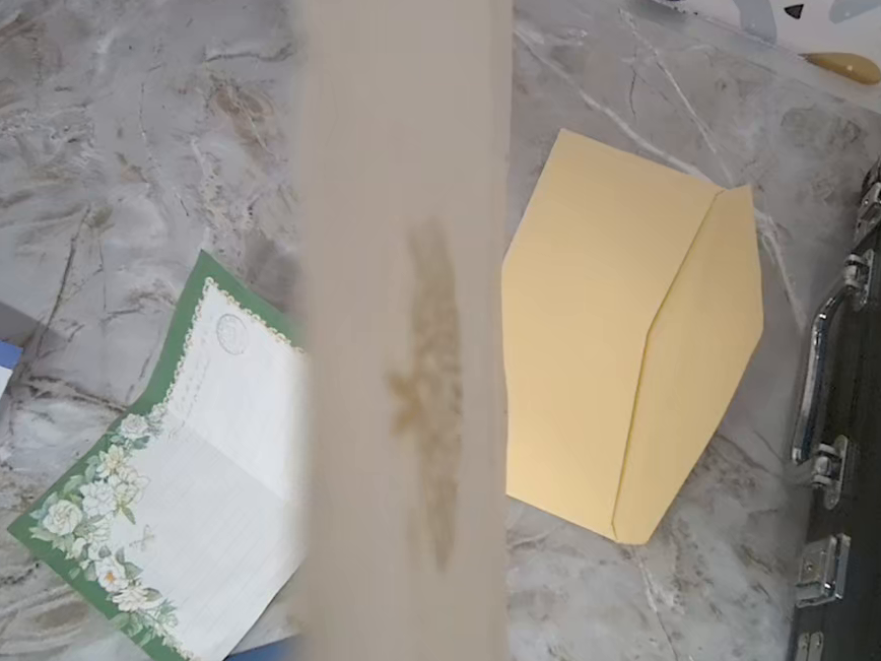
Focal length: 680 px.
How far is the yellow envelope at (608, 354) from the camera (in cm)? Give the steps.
Actual span ≈ 21.5 cm
Endpoints: (546, 510), (682, 173)
Apparent span = √((682 - 546)² + (510 - 173)²) = 363 px
Distance = focal length × actual span / apparent span = 680 × 21.5 / 363 = 40.3 cm
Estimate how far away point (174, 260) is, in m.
0.39
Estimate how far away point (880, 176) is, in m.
0.39
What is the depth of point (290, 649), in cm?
32.6
